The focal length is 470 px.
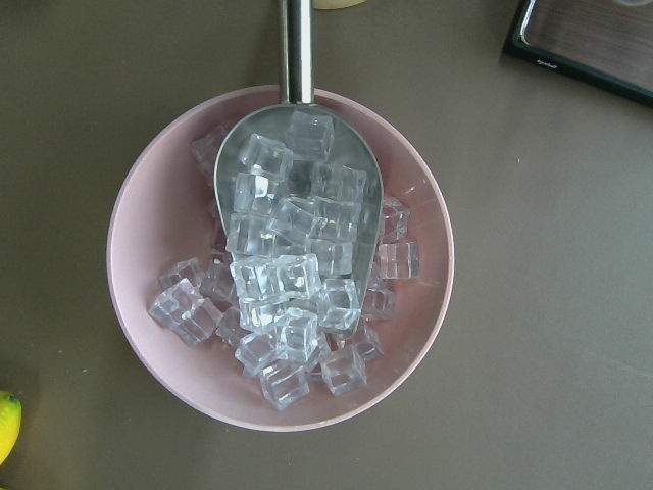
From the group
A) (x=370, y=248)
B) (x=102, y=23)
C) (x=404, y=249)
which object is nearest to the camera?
(x=370, y=248)

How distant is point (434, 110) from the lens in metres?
0.365

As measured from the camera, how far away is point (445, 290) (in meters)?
0.275

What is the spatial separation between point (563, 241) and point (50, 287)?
1.327 ft

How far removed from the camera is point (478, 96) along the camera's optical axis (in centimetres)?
36.5

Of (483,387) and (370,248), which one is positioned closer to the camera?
(370,248)

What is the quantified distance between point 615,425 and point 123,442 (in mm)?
396

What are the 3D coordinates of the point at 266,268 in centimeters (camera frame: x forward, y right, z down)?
(27.9, -3.6, 1.5)

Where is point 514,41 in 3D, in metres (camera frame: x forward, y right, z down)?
(0.351, 0.139, -0.151)

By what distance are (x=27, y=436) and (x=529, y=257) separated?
42.3cm

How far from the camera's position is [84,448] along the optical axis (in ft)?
1.231

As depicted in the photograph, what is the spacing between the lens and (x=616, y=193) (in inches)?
14.61

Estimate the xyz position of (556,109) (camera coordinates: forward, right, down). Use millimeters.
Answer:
(367, 178, -104)

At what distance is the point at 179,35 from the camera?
359 millimetres

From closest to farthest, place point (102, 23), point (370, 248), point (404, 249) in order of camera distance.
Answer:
point (370, 248) → point (404, 249) → point (102, 23)

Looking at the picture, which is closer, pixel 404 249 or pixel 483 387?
pixel 404 249

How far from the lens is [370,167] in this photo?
0.266 meters

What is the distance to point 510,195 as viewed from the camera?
0.370 m

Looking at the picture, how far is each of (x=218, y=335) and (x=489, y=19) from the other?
31.0 cm

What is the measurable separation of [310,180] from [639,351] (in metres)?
0.304

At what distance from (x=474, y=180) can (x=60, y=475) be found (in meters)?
0.404

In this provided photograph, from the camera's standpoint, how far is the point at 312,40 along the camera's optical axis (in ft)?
0.800

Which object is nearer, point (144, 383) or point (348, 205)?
point (348, 205)
